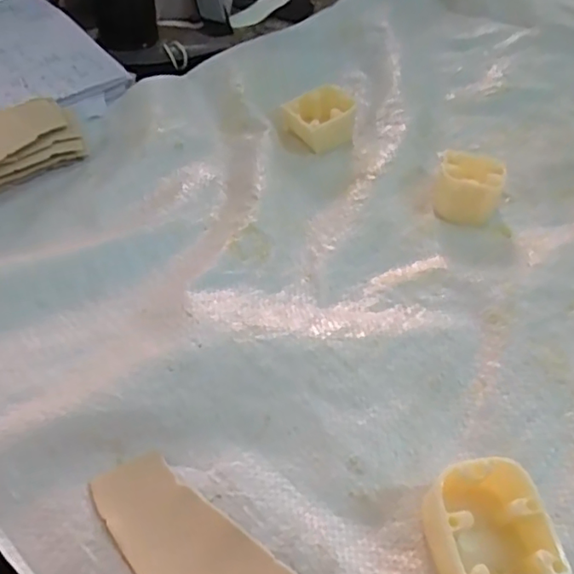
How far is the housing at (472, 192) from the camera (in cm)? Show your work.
Endpoints: (474, 154), (458, 223)
Real size ≈ 5.6 cm
Apparent size = √((474 − 458)² + (223 − 154)²) = 71 px
Focal length ≈ 580 px
Depth = focal length × real size ÷ apparent size = 580 × 5.6 ÷ 71 = 45.7 cm
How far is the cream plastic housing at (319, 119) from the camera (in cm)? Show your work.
Endpoints: (289, 129), (354, 100)
Real size ≈ 6.4 cm
Apparent size = √((354 − 289)² + (129 − 100)²) = 71 px
Depth = focal length × real size ÷ apparent size = 580 × 6.4 ÷ 71 = 52.3 cm
